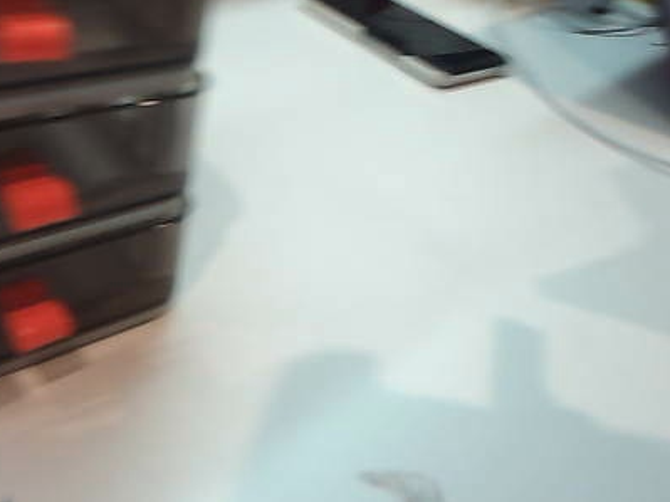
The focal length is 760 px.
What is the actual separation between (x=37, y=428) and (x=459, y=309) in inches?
7.18

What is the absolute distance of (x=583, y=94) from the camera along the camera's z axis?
22.52 inches

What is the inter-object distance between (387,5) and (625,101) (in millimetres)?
202

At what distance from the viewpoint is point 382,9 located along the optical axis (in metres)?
0.623

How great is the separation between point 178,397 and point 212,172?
157 mm

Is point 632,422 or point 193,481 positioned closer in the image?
point 193,481

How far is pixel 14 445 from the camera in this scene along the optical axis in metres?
0.242

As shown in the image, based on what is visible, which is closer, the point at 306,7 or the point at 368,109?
the point at 368,109

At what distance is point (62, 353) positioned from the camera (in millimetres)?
278

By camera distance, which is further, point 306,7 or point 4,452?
point 306,7

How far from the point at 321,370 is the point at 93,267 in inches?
3.73

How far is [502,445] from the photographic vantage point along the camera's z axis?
283 mm

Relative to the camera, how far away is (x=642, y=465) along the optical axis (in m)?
0.289

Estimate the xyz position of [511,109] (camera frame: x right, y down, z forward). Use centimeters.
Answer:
(12.1, -9.7, 53.1)

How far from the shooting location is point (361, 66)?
0.546 meters

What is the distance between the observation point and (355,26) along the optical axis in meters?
0.583

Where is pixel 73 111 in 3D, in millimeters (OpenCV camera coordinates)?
(-81, -43, 232)

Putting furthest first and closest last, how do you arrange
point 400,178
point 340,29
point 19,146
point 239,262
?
point 340,29 → point 400,178 → point 239,262 → point 19,146

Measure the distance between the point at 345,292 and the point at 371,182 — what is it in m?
0.100

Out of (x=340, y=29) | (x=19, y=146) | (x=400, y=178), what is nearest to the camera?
(x=19, y=146)

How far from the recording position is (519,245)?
39.4cm

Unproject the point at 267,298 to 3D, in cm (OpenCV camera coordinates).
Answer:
(-2.9, 2.0, 32.4)

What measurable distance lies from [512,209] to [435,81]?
0.153m
